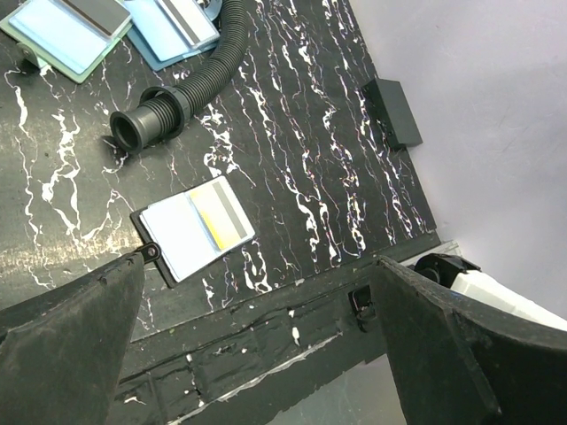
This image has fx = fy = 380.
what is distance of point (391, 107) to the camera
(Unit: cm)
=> approximately 86.6 centimetres
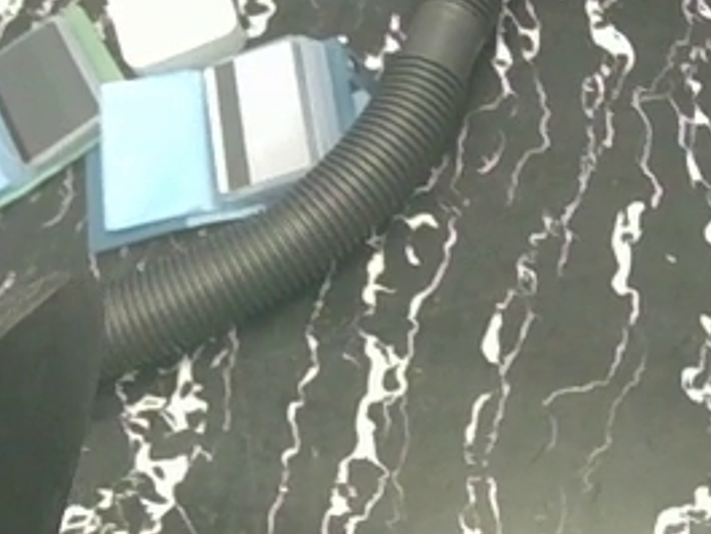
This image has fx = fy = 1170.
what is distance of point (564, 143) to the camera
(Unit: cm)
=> approximately 62.3 centimetres
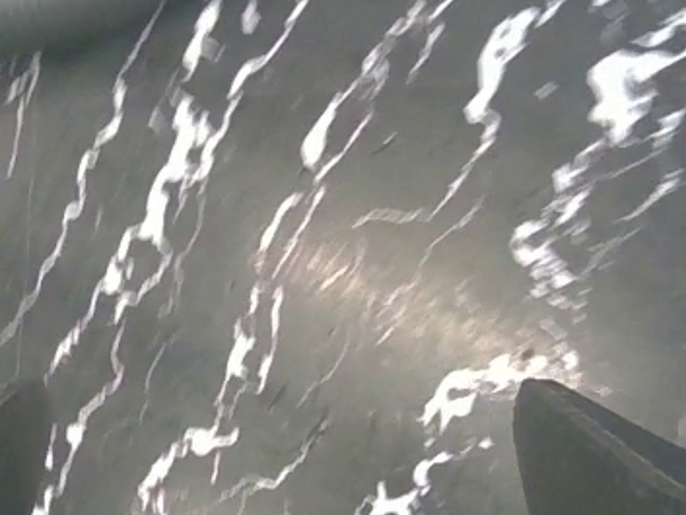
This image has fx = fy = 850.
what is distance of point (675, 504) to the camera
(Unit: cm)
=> approximately 9.0 centimetres
